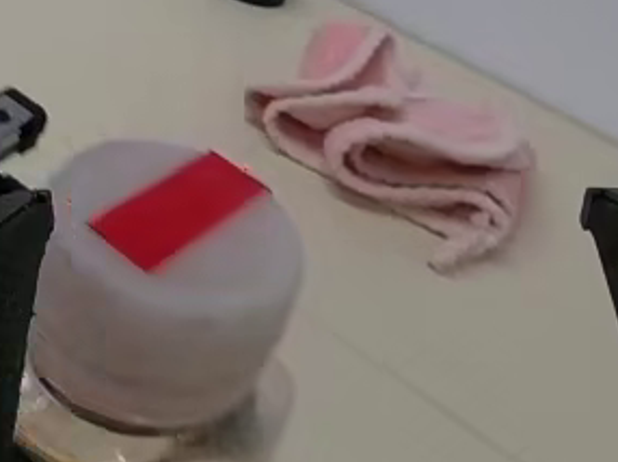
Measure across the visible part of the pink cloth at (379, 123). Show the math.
True size: about 16.1 cm
Opposite edges: (301, 64), (515, 225)
Size in the image = sqrt((515 - 301)^2 + (225 - 64)^2) = 268 px
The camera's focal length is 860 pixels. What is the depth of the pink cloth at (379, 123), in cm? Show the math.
Distance from the camera = focal length * true size / size in the image = 860 * 16.1 / 268 = 51.7 cm
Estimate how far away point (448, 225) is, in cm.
47.2
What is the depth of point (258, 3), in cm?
68.9
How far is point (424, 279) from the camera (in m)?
0.433
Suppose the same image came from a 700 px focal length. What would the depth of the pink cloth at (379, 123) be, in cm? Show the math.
Distance from the camera = focal length * true size / size in the image = 700 * 16.1 / 268 = 42.1 cm
